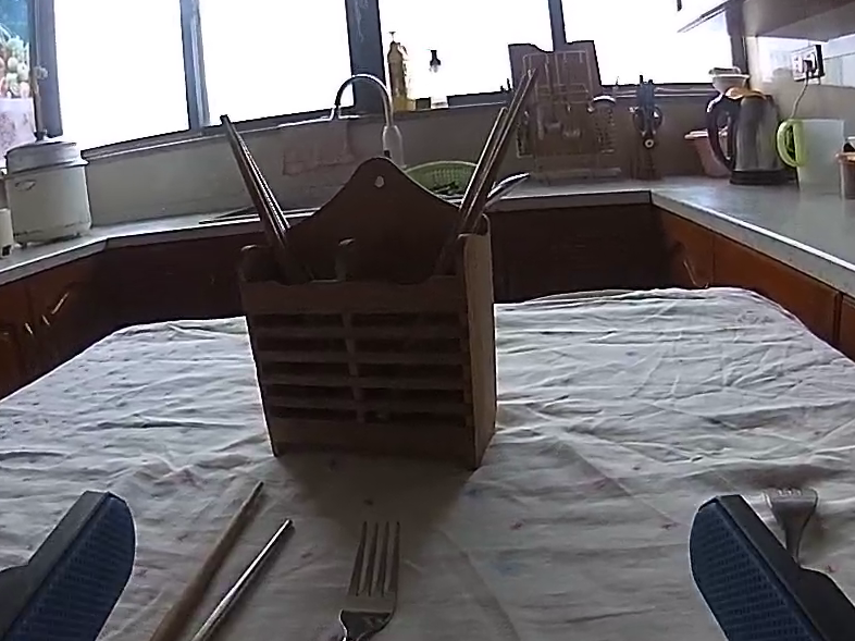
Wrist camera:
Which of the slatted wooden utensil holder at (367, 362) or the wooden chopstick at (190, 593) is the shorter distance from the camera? the wooden chopstick
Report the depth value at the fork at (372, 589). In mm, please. about 284 mm
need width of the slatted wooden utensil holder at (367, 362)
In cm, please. about 15.5 cm
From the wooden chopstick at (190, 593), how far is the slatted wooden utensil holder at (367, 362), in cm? about 17.6 cm
